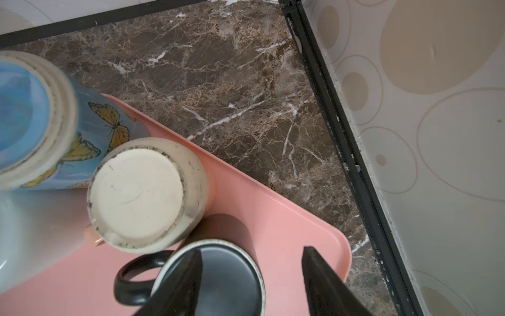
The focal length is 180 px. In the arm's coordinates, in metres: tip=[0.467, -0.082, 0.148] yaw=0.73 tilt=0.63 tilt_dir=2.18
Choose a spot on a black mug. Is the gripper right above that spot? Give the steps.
Black mug: at (218, 276)
Spot straight below the gripper: (241, 216)
Error right in the picture: about -0.019 m
Error up in the picture: about -0.023 m
Picture right, in the arm's axes = (cos(yaw), sin(yaw)) = (cos(0.73), sin(0.73)) = (0.745, 0.667)
Picture up, in the arm's axes = (-sin(yaw), cos(yaw)) = (-0.667, 0.745)
Move = error right * picture right + error up * picture up = -0.019 * (0.745, 0.667) + (-0.023) * (-0.667, 0.745) = (0.001, -0.030) m
Goal = tip + move = (0.467, -0.082) + (0.001, -0.030) = (0.468, -0.112) m
Distance to move = sqrt(0.001^2 + (-0.030)^2) = 0.030 m
Lined up (within 0.02 m)? 0.030 >= 0.02, so no
